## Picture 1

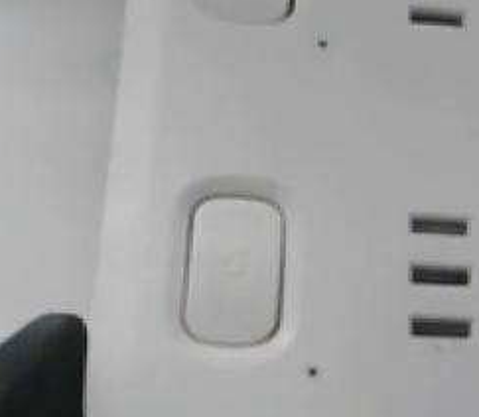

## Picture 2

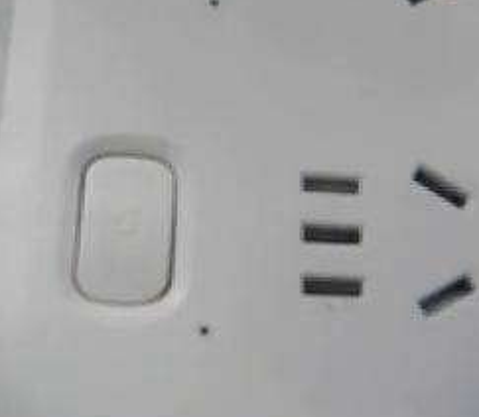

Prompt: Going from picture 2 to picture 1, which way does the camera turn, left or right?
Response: left

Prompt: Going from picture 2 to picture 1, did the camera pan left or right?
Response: left

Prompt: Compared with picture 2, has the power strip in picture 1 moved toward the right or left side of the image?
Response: right

